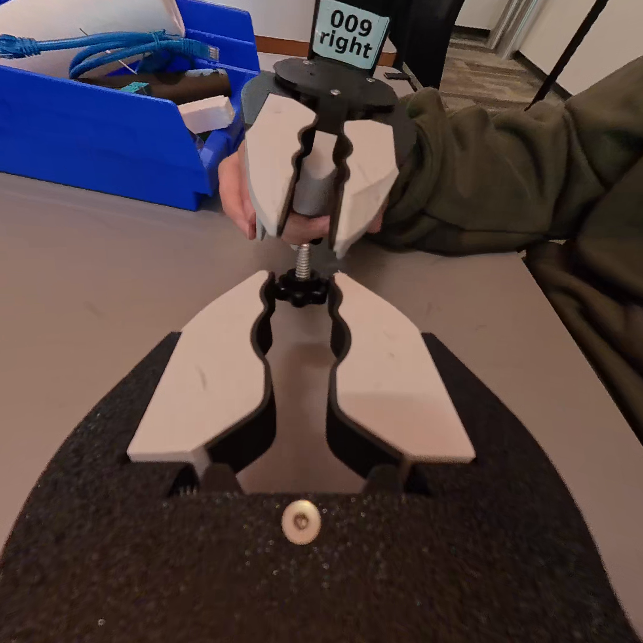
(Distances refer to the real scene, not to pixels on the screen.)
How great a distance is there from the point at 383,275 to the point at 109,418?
255 millimetres

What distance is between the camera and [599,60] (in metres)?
2.211

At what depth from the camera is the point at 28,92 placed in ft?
0.651

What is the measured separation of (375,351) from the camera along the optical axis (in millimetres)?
88

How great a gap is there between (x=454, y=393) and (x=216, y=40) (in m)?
0.434

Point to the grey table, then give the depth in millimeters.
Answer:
[47, 293], 222 millimeters

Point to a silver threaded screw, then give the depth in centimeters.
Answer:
[303,263], 12.5 centimeters

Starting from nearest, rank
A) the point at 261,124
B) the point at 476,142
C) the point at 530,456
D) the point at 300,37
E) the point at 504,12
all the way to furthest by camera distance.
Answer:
the point at 530,456 < the point at 261,124 < the point at 476,142 < the point at 300,37 < the point at 504,12

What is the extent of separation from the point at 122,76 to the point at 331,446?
37.6 centimetres

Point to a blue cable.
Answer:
(121, 46)

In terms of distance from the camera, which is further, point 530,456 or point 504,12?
point 504,12

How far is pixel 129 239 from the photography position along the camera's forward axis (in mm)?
261

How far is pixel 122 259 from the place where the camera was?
249 mm

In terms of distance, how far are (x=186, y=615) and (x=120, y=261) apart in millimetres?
267

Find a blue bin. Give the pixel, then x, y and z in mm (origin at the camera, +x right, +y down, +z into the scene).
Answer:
[47,129], at (-211, -148, 225)

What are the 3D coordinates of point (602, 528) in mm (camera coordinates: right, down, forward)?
(170, 125, 213)

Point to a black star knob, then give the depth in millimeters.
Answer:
[298, 292], 125 millimeters

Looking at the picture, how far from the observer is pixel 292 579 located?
0.045 m

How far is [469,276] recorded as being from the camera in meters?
0.310

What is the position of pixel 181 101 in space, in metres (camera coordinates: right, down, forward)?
(-0.136, -0.216, 0.290)

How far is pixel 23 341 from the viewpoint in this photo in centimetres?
20.2

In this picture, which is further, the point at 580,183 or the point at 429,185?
the point at 580,183
